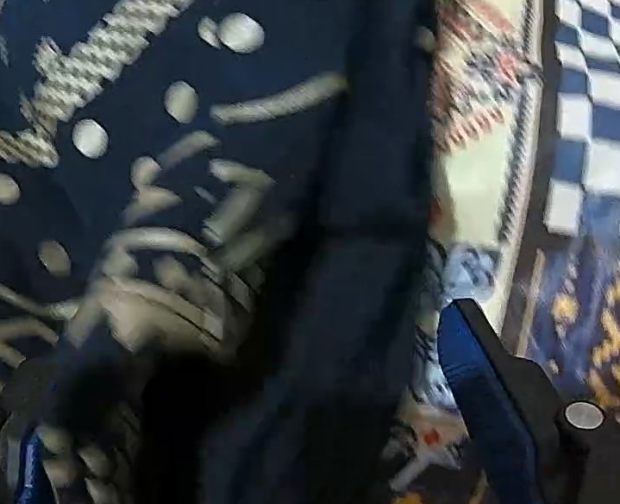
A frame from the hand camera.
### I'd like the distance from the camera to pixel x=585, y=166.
Roughly 14.5 cm

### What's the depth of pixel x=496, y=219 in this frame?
Roughly 15.1 cm

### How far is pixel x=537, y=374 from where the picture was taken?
Roughly 8.8 cm

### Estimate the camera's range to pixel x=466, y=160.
Roughly 15.5 cm

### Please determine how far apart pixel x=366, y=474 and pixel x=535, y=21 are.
Roughly 15.9 cm

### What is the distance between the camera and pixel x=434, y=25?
Roughly 16.0 cm

